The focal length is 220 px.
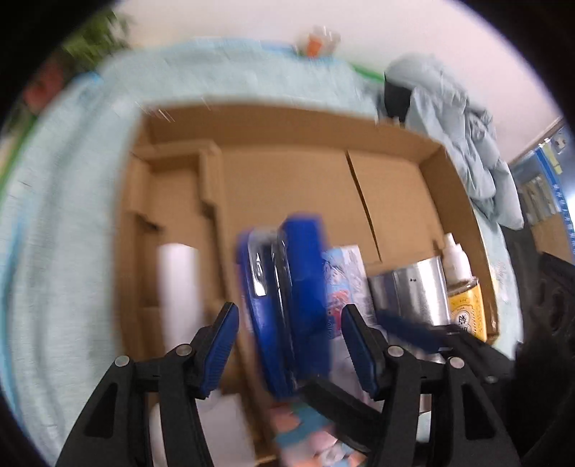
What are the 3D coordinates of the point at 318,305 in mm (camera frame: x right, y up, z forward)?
(18, -33, 127)

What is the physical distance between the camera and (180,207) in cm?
16.5

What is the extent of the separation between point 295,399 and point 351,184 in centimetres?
25.1

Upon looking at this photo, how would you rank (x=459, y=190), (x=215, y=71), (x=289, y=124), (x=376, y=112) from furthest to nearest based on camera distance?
1. (x=376, y=112)
2. (x=215, y=71)
3. (x=459, y=190)
4. (x=289, y=124)

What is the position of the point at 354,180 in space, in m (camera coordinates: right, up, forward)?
(0.087, 0.091, 0.276)

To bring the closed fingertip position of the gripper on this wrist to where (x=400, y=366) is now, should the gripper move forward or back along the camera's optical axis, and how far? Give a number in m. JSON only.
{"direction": "back", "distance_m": 0.071}

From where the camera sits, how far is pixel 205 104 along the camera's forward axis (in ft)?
0.57

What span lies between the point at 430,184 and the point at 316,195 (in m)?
0.23

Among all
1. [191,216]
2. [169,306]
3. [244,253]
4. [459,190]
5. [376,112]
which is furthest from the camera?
[376,112]

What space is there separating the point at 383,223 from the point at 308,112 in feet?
0.54

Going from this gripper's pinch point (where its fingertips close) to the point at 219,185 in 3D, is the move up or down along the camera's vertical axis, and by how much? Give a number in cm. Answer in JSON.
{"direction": "up", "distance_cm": 8.1}

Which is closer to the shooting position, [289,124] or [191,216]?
[191,216]

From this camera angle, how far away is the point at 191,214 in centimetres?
16.6

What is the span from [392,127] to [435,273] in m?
0.21

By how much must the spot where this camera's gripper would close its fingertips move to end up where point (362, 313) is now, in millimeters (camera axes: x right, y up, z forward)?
(67, -23, 55)

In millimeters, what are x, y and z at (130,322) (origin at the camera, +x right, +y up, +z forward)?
(-103, -48, 112)

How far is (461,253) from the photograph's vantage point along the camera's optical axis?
0.24 m

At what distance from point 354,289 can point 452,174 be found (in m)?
0.28

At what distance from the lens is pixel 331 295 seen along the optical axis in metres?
0.18

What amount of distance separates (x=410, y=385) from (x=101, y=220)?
0.28m

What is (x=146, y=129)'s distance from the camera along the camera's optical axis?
0.16m

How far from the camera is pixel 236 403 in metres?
0.12

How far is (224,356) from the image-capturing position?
0.286 feet

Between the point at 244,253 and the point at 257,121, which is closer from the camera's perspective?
the point at 244,253

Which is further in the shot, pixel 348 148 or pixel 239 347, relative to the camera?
pixel 348 148

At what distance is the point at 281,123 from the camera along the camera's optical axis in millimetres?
223

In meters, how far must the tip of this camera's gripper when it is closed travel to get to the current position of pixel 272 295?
0.01
